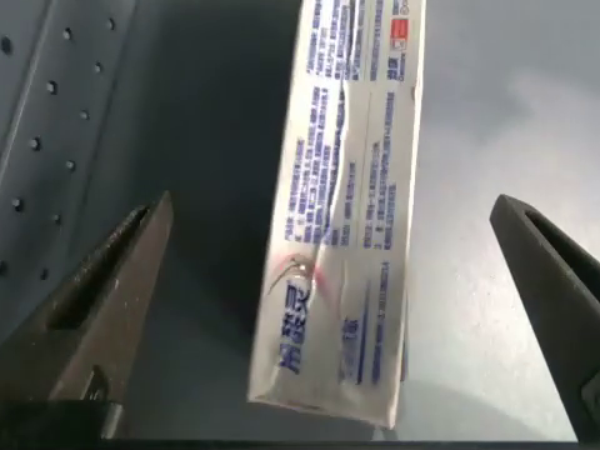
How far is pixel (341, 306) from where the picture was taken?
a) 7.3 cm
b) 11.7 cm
b
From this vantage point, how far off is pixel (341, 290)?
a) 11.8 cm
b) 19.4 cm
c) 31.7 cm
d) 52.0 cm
a
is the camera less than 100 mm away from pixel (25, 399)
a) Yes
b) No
a
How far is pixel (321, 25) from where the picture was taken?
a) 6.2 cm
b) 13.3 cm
b
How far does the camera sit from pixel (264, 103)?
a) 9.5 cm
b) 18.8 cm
b
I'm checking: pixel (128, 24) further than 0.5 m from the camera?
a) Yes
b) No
b
